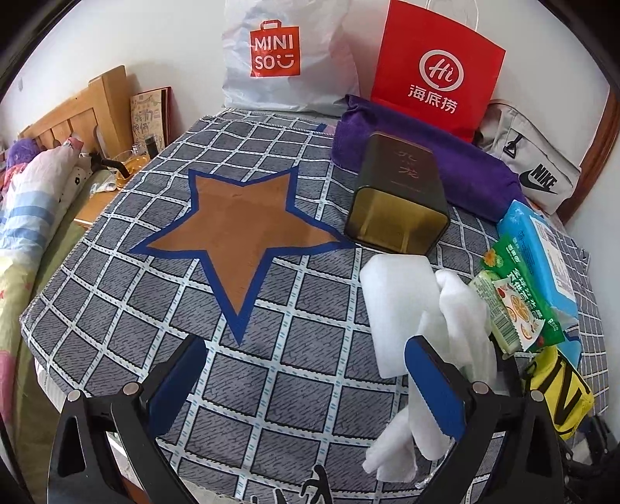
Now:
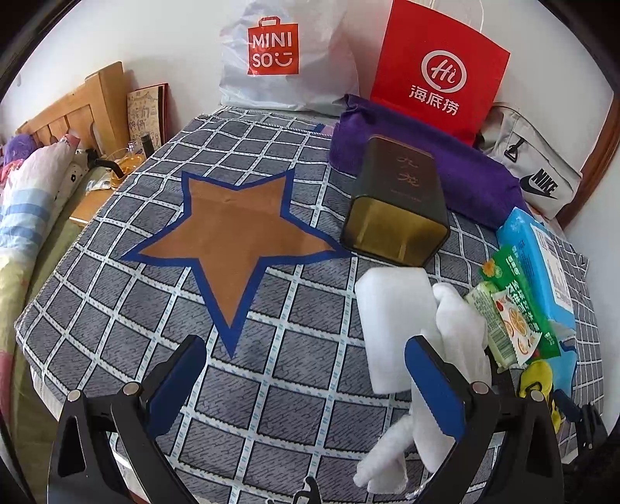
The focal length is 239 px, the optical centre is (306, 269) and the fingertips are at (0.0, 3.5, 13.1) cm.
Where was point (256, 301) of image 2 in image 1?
[264, 289]
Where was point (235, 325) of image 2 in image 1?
[243, 312]
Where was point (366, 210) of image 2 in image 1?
[369, 202]
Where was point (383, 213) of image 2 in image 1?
[385, 205]
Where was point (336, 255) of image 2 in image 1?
[341, 246]
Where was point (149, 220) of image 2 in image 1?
[157, 215]
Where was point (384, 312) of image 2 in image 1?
[388, 298]
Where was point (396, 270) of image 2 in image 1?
[399, 257]
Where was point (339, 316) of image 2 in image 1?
[345, 304]
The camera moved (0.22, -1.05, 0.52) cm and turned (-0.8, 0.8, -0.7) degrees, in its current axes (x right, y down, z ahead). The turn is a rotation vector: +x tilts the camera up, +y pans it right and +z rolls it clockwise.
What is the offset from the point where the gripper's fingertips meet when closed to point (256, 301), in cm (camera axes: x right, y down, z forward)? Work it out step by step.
In image 1: (264, 289)
Lens distortion: small
With the camera's turn undone = (264, 289) rotated by (0.8, -0.8, 0.7) degrees = (260, 285)
Shift in y = 285 - 301 = -16 px
Pixels from centre = 285 - 269 = 16 px
Depth = (focal length * move down - pixels from centre * move ahead) / shift = (239 * (-1.05) - 16 * 0.52) / (-16) = (-250.95 - 8.32) / (-16) = -259.27 / (-16) = 16.2 cm
Right of the camera = (x - centre x) * depth / focal length = (256 - 306) * 16.2 / 239 = -3.4 cm
Down from the camera = (y - centre y) * depth / focal length = (301 - 269) * 16.2 / 239 = 2.2 cm
Offset = (right, down, depth) - fingertips = (-3.4, 2.2, 16.2) - (0.0, 3.5, 13.1) = (-3.4, -1.3, 3.1) cm
Is that point where the fingertips would close? no
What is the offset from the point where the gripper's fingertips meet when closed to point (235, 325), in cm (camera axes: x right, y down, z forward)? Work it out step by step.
In image 1: (243, 312)
Lens distortion: small
With the camera's turn undone = (243, 312) rotated by (0.8, -0.8, 0.7) degrees = (239, 308)
Shift in y = 308 - 325 = -17 px
Pixels from centre = 308 - 269 = 39 px
Depth = (focal length * move down - pixels from centre * move ahead) / shift = (239 * (-1.05) - 39 * 0.52) / (-17) = (-250.95 - 20.28) / (-17) = -271.23 / (-17) = 16.0 cm
Right of the camera: about -5.0 cm
Down from the camera: about 3.9 cm
Offset = (right, down, depth) - fingertips = (-5.0, 3.9, 16.0) - (0.0, 3.5, 13.1) = (-5.0, 0.4, 2.9) cm
Is that point where the fingertips would close? no
